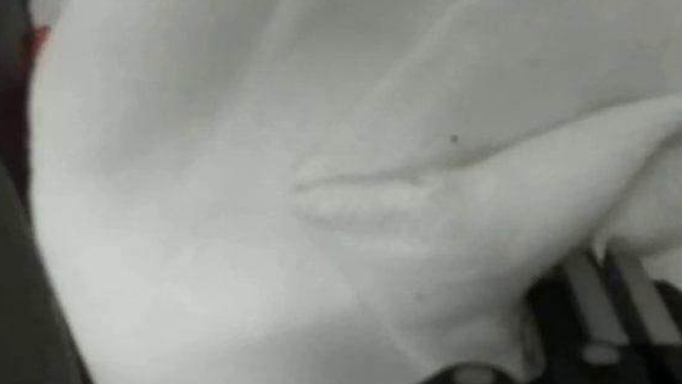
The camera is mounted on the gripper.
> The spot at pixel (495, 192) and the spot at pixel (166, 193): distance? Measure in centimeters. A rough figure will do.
Somewhere around 6 centimeters.
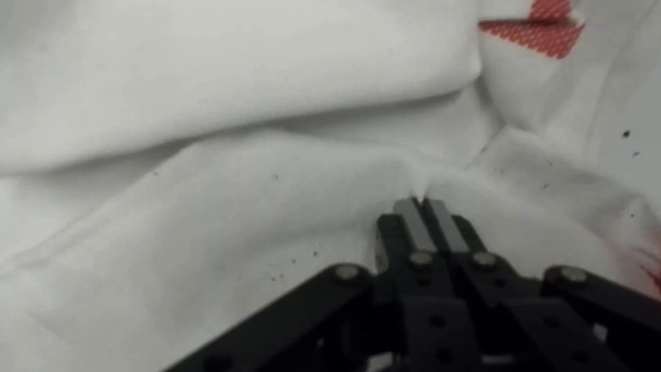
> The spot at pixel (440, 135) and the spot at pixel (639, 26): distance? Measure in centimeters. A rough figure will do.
Somewhere around 7 centimeters.
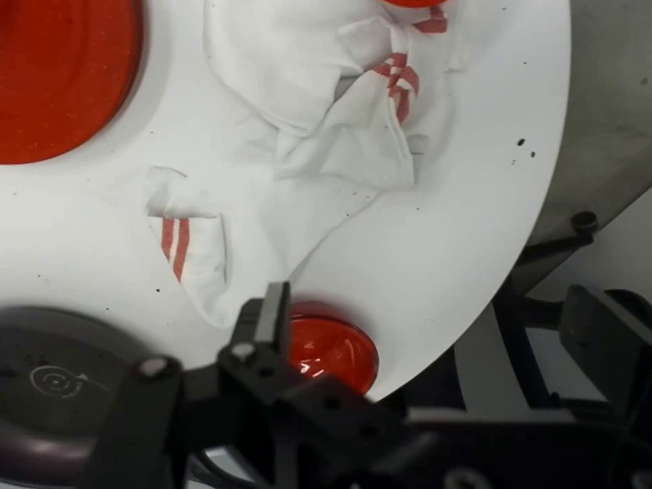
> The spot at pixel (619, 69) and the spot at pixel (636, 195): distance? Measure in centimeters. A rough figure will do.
Somewhere around 38 centimeters.
